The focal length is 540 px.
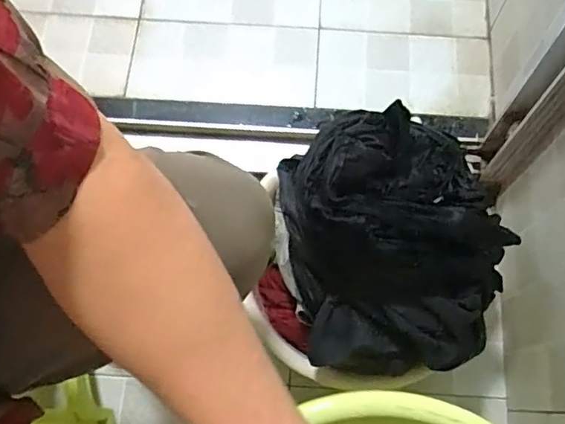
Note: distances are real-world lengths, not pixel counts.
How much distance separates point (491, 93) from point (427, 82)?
0.11m

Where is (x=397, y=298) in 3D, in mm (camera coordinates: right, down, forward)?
(113, 85, 530)

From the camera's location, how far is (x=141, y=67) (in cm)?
89.5

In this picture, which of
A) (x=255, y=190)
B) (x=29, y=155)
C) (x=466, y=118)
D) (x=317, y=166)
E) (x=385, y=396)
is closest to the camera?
(x=29, y=155)

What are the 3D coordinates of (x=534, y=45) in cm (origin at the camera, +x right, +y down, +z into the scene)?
(36.0, -23.8, 76.0)

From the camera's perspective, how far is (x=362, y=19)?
892mm

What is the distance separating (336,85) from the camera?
86.3 cm

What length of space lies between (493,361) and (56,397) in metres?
0.56

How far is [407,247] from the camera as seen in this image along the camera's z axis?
1.695 feet

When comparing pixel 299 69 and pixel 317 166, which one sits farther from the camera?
pixel 299 69

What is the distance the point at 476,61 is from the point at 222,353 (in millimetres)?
762

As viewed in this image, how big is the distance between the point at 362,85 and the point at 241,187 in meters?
0.55

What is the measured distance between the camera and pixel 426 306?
54.5 centimetres

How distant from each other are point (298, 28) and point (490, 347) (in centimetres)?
57.6

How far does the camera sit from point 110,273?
267 mm

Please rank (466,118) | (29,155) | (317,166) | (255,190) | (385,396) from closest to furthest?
(29,155) → (255,190) → (385,396) → (317,166) → (466,118)

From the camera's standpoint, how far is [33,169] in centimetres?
25.0

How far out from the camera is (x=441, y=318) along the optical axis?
557 millimetres

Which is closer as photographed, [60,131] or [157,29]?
[60,131]

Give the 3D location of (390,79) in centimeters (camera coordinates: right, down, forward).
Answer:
(17.3, -21.2, 85.8)

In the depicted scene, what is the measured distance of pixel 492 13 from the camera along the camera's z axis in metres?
0.88

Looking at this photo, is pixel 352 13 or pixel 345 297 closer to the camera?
pixel 345 297

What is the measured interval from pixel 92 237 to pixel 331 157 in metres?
0.29
